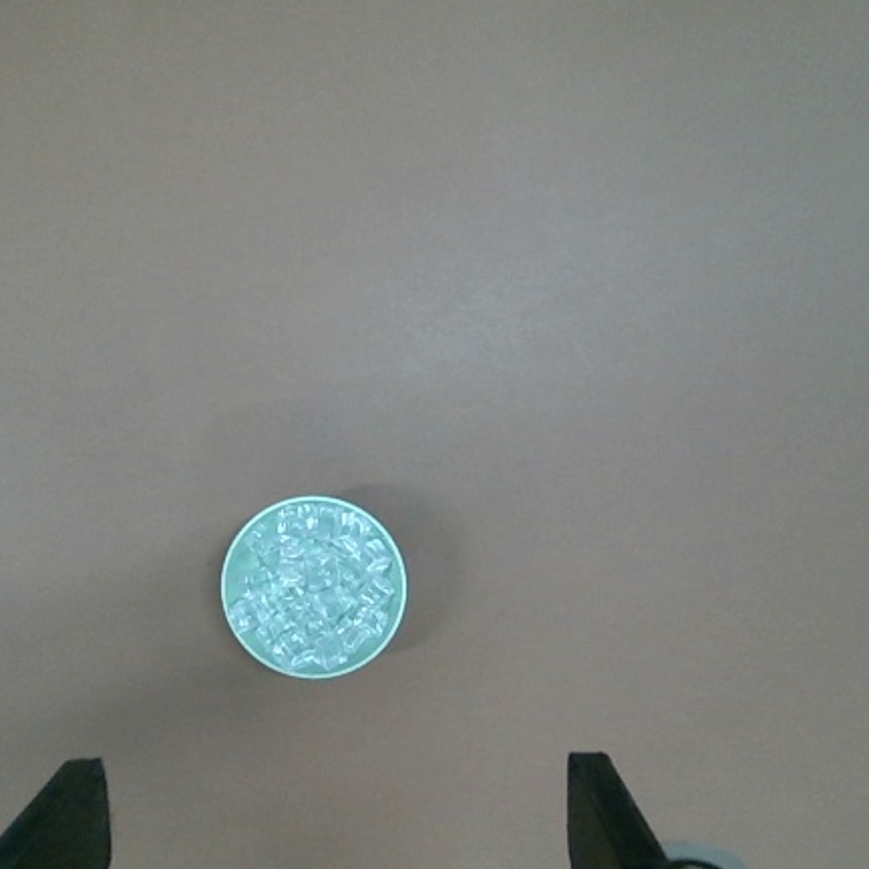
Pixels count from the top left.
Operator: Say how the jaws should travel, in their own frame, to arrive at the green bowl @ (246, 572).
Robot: left by 9.2 cm / down by 5.2 cm / forward by 41.1 cm
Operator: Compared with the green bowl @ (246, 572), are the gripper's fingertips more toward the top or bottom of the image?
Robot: bottom
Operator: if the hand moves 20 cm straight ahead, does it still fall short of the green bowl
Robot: yes
